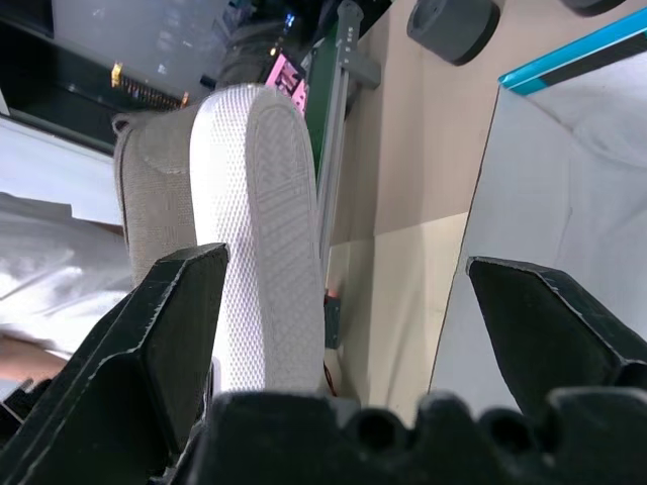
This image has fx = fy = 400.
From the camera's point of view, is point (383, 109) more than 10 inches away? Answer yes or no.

yes

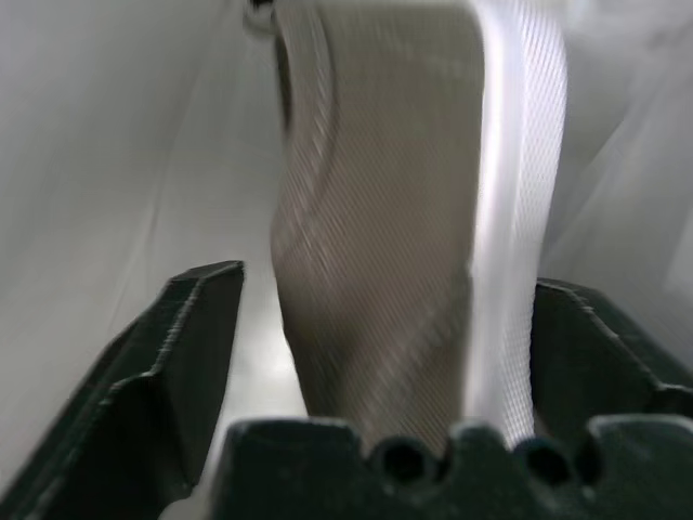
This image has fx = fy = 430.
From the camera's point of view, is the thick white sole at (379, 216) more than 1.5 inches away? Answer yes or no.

yes

